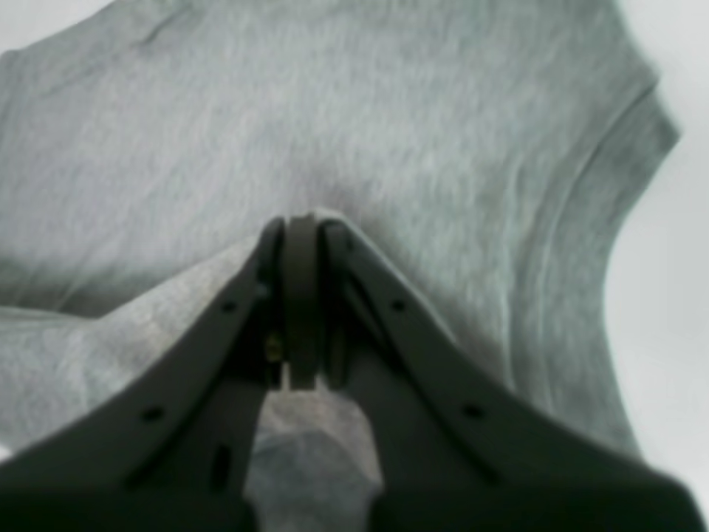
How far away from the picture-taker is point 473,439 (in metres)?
0.055

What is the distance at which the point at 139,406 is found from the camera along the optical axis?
57 mm

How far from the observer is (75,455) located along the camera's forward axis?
48mm

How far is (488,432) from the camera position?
0.185 feet

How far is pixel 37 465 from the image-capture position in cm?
4.6

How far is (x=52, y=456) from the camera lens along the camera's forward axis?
0.048 m

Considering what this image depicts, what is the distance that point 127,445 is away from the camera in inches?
1.97
